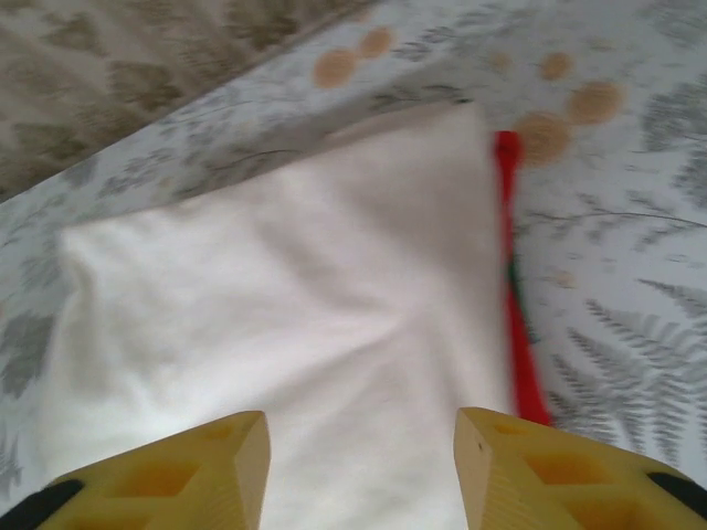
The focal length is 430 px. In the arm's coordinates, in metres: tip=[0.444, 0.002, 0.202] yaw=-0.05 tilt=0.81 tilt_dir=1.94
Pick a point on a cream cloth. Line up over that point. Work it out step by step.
Cream cloth: at (323, 293)
Spot straight below the gripper: (440, 412)
Error right in the picture ≈ -0.053 m
Error up in the picture ≈ 0.051 m
Picture right, in the arm's axes = (cos(yaw), sin(yaw)) = (cos(-0.05), sin(-0.05)) = (0.999, -0.050)
Picture up, in the arm's axes = (-sin(yaw), cos(yaw)) = (0.050, 0.999)
Move = error right * picture right + error up * picture up = -0.053 * (0.999, -0.050) + 0.051 * (0.050, 0.999) = (-0.050, 0.054) m
New position = tip + move = (0.444, 0.002) + (-0.050, 0.054) = (0.394, 0.056) m
Length of the move = sqrt((-0.050)^2 + 0.054^2) = 0.074 m
Lined up to begin with (within 0.02 m)? 0.074 >= 0.02, so no
